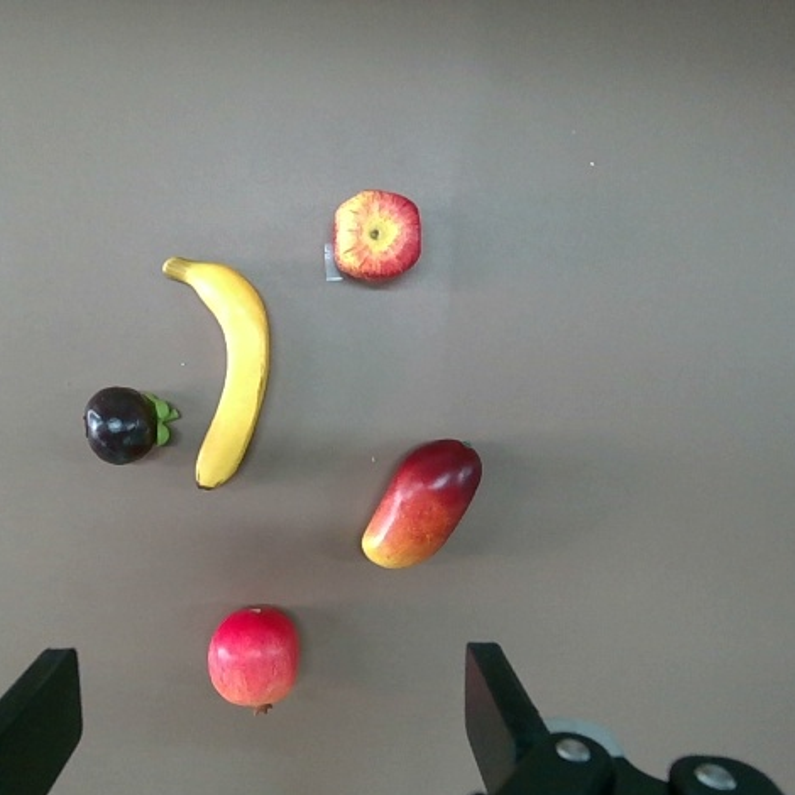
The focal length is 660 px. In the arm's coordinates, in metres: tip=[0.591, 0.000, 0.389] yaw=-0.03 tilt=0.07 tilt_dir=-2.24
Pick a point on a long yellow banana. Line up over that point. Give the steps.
Long yellow banana: at (232, 362)
Where the gripper would land: (326, 418)
Error right in the picture ≈ -0.074 m
Error up in the picture ≈ 0.050 m
Picture right, in the arm's axes = (cos(yaw), sin(yaw)) = (cos(-0.03), sin(-0.03)) = (1.000, -0.030)
Picture up, in the arm's axes = (-sin(yaw), cos(yaw)) = (0.030, 1.000)
Move = error right · picture right + error up · picture up = -0.074 · (1.000, -0.030) + 0.050 · (0.030, 1.000) = (-0.072, 0.052) m
New position = tip + move = (0.591, 0.000) + (-0.072, 0.052) = (0.519, 0.052) m
Length of the move = √((-0.072)² + 0.052²) = 0.089 m
Lined up to begin with (within 0.02 m)? 0.089 ≥ 0.02, so no
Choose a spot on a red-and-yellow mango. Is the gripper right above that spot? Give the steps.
Red-and-yellow mango: at (423, 501)
Where the gripper would land: (326, 418)
Error right in the picture ≈ 0.076 m
Error up in the picture ≈ -0.058 m
Picture right, in the arm's axes = (cos(yaw), sin(yaw)) = (cos(-0.03), sin(-0.03)) = (1.000, -0.030)
Picture up, in the arm's axes = (-sin(yaw), cos(yaw)) = (0.030, 1.000)
Move = error right · picture right + error up · picture up = 0.076 · (1.000, -0.030) + (-0.058) · (0.030, 1.000) = (0.074, -0.060) m
New position = tip + move = (0.591, 0.000) + (0.074, -0.060) = (0.665, -0.060) m
Length of the move = √(0.074² + (-0.060)²) = 0.095 m
Lined up (within 0.02 m)? 0.095 ≥ 0.02, so no
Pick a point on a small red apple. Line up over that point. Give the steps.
Small red apple: at (376, 234)
Where the gripper would land: (326, 418)
Error right in the picture ≈ 0.040 m
Error up in the picture ≈ 0.144 m
Picture right, in the arm's axes = (cos(yaw), sin(yaw)) = (cos(-0.03), sin(-0.03)) = (1.000, -0.030)
Picture up, in the arm's axes = (-sin(yaw), cos(yaw)) = (0.030, 1.000)
Move = error right · picture right + error up · picture up = 0.040 · (1.000, -0.030) + 0.144 · (0.030, 1.000) = (0.044, 0.143) m
New position = tip + move = (0.591, 0.000) + (0.044, 0.143) = (0.635, 0.143) m
Length of the move = √(0.044² + 0.143²) = 0.150 m
Lined up to begin with (within 0.02 m)? 0.150 ≥ 0.02, so no
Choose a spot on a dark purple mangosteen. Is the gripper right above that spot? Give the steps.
Dark purple mangosteen: at (122, 425)
Where the gripper would land: (326, 418)
Error right in the picture ≈ -0.157 m
Error up in the picture ≈ 0.003 m
Picture right, in the arm's axes = (cos(yaw), sin(yaw)) = (cos(-0.03), sin(-0.03)) = (1.000, -0.030)
Picture up, in the arm's axes = (-sin(yaw), cos(yaw)) = (0.030, 1.000)
Move = error right · picture right + error up · picture up = -0.157 · (1.000, -0.030) + 0.003 · (0.030, 1.000) = (-0.157, 0.008) m
New position = tip + move = (0.591, 0.000) + (-0.157, 0.008) = (0.434, 0.008) m
Length of the move = √((-0.157)² + 0.008²) = 0.157 m
Lined up (within 0.02 m)? 0.157 ≥ 0.02, so no
